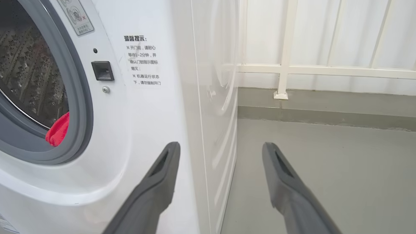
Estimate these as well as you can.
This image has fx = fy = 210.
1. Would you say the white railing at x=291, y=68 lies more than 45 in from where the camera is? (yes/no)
no
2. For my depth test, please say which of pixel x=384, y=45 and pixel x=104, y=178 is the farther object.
The more distant is pixel x=384, y=45.
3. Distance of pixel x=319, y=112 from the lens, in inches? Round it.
Pixel x=319, y=112 sits about 34 in away.
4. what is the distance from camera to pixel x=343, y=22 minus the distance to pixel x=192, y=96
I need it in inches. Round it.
Close to 23 in.
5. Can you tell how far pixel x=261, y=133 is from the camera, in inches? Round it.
34 in or so.
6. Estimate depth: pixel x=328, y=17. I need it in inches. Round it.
About 32 in from the camera.
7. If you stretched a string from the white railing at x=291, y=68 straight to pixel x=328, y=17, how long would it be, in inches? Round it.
roughly 10 in
